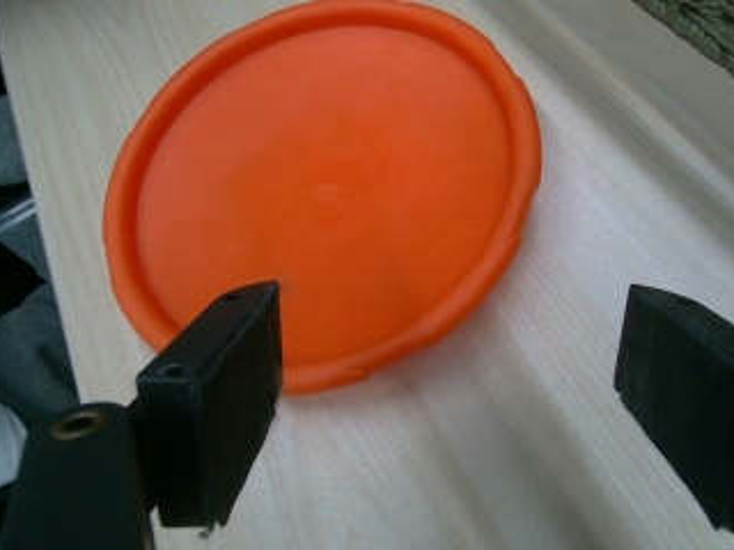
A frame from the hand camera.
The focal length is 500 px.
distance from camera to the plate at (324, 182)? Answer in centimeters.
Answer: From the lens, the plate at (324, 182) is about 18.3 cm away.
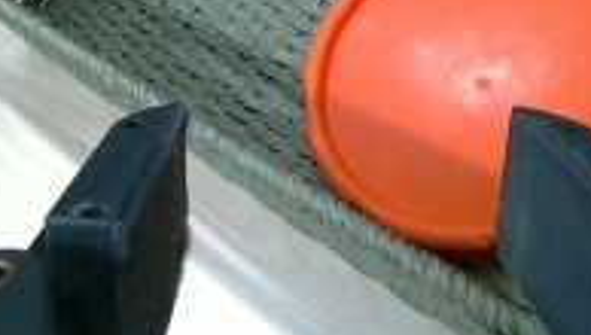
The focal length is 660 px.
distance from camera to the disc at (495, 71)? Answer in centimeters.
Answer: From the lens, the disc at (495, 71) is about 26.9 cm away.
